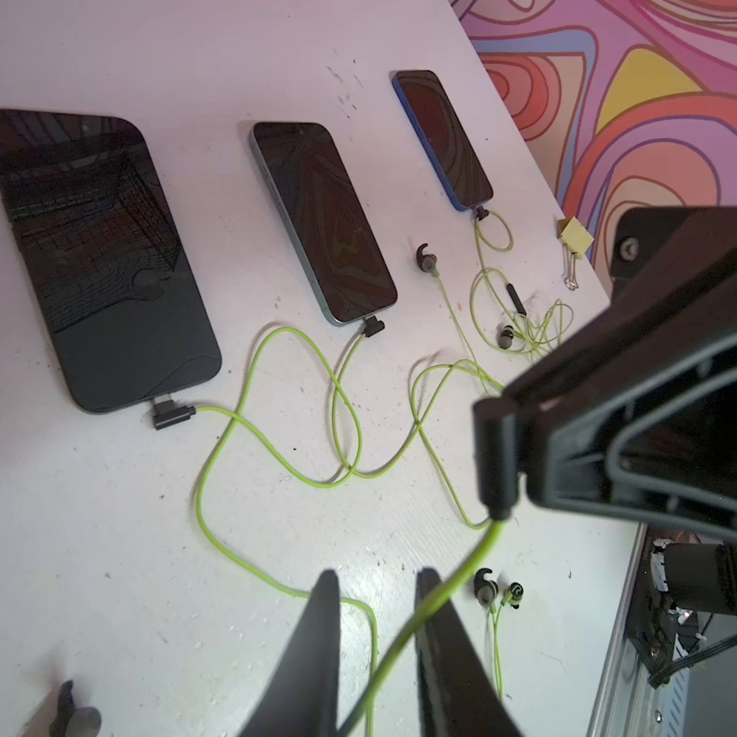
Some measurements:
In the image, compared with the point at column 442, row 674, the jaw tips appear higher.
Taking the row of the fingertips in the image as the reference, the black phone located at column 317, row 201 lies above it.
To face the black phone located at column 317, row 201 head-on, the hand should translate 4.2 centimeters left and 5.0 centimeters up.
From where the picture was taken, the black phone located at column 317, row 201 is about 30.6 centimeters away.
